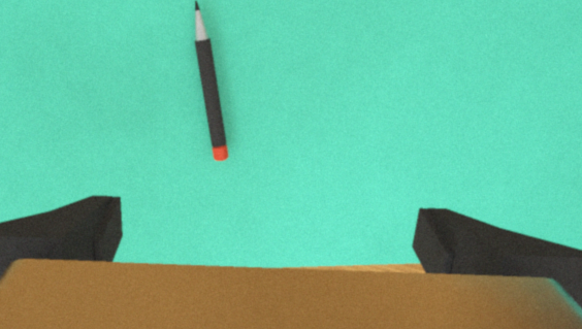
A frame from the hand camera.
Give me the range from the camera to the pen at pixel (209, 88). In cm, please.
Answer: Depth: 30.0 centimeters.
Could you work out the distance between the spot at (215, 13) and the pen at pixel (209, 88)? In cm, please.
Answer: Somewhere around 3.8 centimeters.
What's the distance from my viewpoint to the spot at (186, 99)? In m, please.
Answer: I'd say 0.309 meters.
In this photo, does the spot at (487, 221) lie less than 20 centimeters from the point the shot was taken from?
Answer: No
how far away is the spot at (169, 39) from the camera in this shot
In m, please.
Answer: 0.299 meters or so.
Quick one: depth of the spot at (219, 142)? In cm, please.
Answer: The spot at (219, 142) sits about 31.0 centimeters away.
